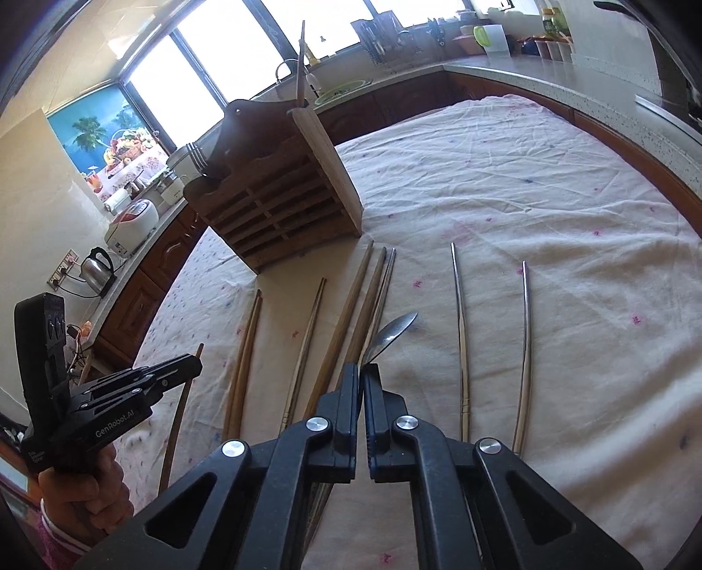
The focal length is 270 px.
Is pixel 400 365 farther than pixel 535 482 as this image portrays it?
Yes

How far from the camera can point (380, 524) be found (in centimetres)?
10.2

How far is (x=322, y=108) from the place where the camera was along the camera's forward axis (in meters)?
1.029

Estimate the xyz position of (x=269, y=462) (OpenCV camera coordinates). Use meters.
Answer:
(-0.025, 0.046, 0.065)

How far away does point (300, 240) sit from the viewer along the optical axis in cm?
27.1

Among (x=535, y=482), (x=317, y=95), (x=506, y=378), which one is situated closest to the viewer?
(x=535, y=482)

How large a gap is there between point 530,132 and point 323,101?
1276 millimetres

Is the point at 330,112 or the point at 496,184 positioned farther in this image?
the point at 330,112

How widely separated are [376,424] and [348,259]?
0.600 ft

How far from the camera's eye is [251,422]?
17.6 cm

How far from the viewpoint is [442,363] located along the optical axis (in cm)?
14.7

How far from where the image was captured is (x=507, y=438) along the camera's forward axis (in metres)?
0.105

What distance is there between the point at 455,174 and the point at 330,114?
1.110 meters

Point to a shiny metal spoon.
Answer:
(391, 332)

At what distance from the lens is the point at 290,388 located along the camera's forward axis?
18.0 centimetres

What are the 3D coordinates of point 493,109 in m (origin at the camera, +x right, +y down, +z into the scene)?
(0.244, -0.341, 0.345)

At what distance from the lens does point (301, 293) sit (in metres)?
0.244

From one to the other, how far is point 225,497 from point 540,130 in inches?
18.05
